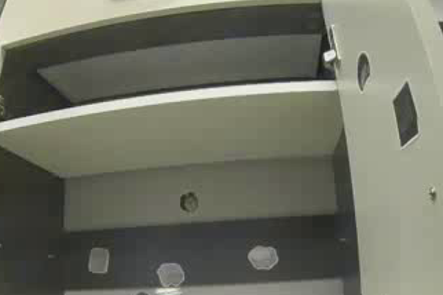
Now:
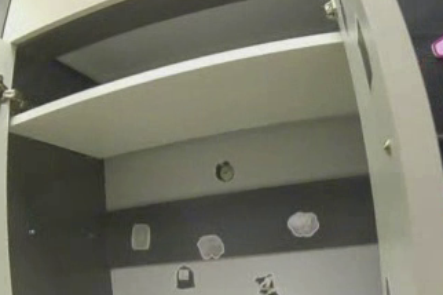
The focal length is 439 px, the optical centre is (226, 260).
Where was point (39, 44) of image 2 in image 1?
[27, 53]
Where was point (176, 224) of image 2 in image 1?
[136, 250]
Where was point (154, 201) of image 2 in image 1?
[115, 226]
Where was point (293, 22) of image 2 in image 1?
[274, 64]
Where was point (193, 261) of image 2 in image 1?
[151, 287]
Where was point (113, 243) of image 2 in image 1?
[70, 265]
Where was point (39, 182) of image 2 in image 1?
[4, 195]
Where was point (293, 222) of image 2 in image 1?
[253, 255]
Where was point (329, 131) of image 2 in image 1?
[298, 172]
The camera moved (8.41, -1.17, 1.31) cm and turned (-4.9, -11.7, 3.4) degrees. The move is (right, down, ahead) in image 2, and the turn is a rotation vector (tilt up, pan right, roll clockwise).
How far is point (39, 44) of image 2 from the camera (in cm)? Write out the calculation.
Same point in image 1: (27, 53)
Lens distortion: too large to triangulate
Depth: about 57.6 cm
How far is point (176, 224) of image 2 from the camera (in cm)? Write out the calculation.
Same point in image 1: (136, 250)
Lens distortion: too large to triangulate
Depth: about 77.5 cm
